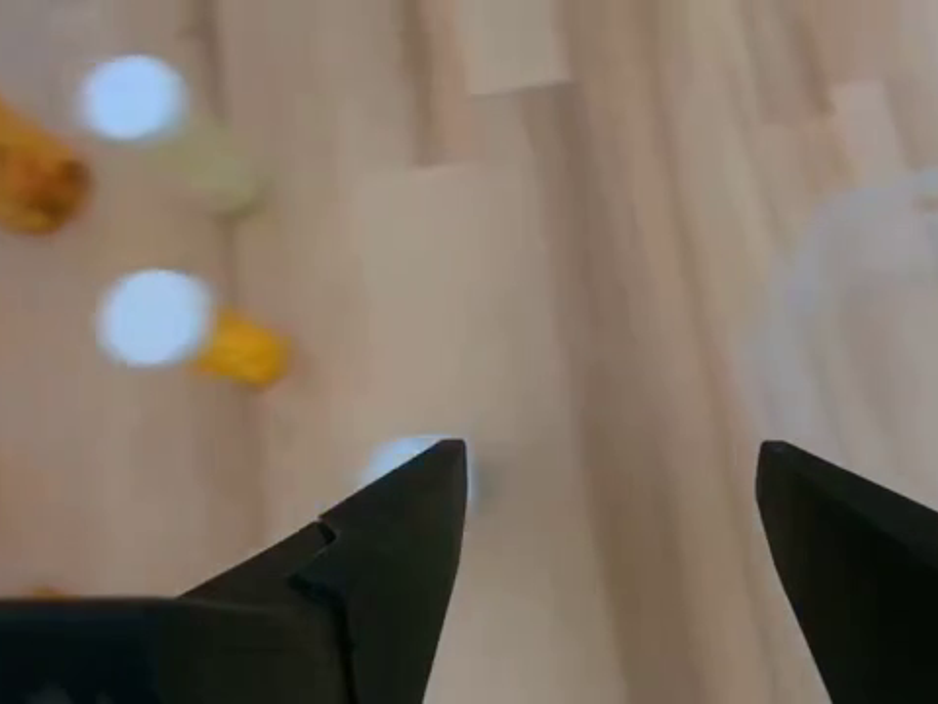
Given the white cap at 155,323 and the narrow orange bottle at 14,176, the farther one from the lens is the narrow orange bottle.
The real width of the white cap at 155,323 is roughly 2.9 cm.
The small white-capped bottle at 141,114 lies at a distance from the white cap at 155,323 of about 6.1 cm.
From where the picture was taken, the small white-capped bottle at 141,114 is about 17.7 cm away.
